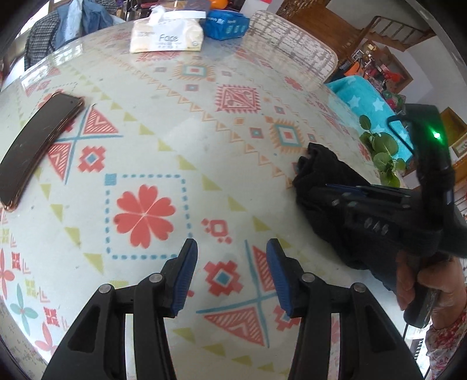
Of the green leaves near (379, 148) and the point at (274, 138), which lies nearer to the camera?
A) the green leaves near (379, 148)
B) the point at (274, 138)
B
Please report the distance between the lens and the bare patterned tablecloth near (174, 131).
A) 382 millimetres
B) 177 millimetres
B
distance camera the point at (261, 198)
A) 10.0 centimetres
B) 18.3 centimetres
B
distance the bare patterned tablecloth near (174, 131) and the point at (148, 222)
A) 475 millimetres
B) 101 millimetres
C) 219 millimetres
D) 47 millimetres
B
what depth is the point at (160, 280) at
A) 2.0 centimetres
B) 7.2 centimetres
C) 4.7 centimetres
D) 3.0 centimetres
B
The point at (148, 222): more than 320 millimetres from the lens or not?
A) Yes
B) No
B
